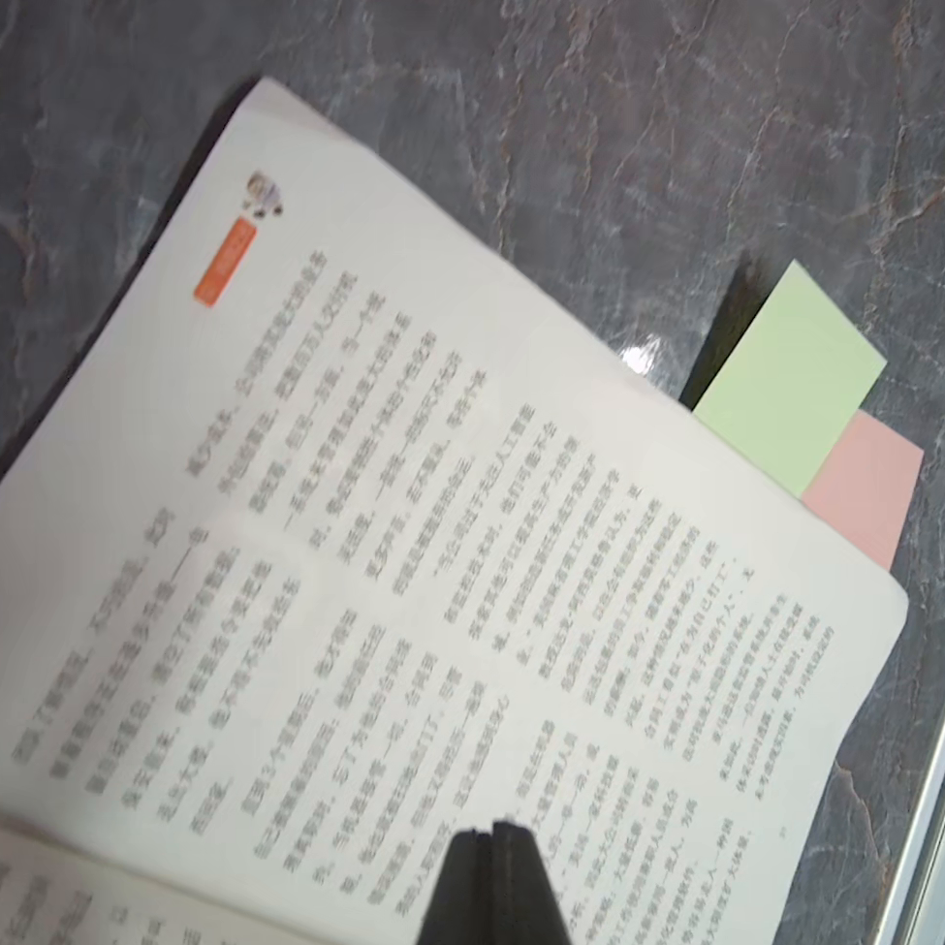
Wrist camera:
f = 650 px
**Question:** Tell me the along-axis distance from the gripper's tips to the orange sticky note seen at x=858, y=496. Report lengths in m. Roughly is fine. Digits only.
**Answer:** 0.15

**Question:** What's the distance from my viewpoint to the green sticky note seen at x=793, y=383 in m? Roughly is fine. Digits only.
**Answer:** 0.21

**Question:** What distance along the pointing axis separates the jaws from the book seen at x=366, y=584 in m? Roughly is fine. Digits only.
**Answer:** 0.08

**Question:** The green sticky note seen at x=793, y=383 right of the gripper? Write 1 for yes and 0 for no.
**Answer:** 1

**Question:** Estimate how far the orange sticky note seen at x=858, y=496 sits to the left or right of the gripper tips. Report lengths in m. Roughly is fine.
**Answer:** right 0.13

